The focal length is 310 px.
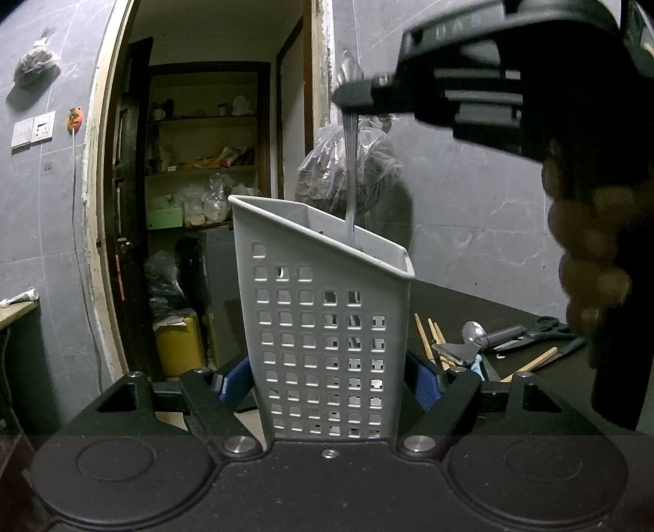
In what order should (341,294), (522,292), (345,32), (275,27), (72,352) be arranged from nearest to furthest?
(341,294) → (522,292) → (72,352) → (345,32) → (275,27)

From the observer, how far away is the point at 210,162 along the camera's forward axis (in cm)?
188.0

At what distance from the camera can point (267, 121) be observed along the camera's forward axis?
189.9 centimetres

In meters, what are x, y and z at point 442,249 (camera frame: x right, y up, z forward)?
(0.267, 0.083, 0.699)

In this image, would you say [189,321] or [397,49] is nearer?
[397,49]

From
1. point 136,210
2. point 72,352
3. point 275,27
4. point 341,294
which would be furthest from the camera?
point 275,27

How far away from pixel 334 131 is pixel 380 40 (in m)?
0.44

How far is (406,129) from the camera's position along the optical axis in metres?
0.74

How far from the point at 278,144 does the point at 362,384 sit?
6.762 ft

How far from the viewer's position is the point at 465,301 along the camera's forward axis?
57.6cm

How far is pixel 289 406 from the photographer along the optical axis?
130mm

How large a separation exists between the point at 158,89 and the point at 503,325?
8.094 feet

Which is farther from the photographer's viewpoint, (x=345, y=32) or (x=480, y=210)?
(x=345, y=32)

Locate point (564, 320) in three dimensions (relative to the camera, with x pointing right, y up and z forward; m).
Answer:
(0.405, -0.063, 0.417)

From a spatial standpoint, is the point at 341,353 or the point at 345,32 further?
the point at 345,32

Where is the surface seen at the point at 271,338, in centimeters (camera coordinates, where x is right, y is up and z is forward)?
(-2.5, -2.2, 12.4)

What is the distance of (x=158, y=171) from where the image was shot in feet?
5.69

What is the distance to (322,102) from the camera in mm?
901

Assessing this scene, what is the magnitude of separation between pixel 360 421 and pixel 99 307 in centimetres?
91.6

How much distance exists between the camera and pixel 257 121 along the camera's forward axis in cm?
191.9

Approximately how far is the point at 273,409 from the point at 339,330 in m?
0.05

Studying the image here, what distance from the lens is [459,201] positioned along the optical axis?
0.62m
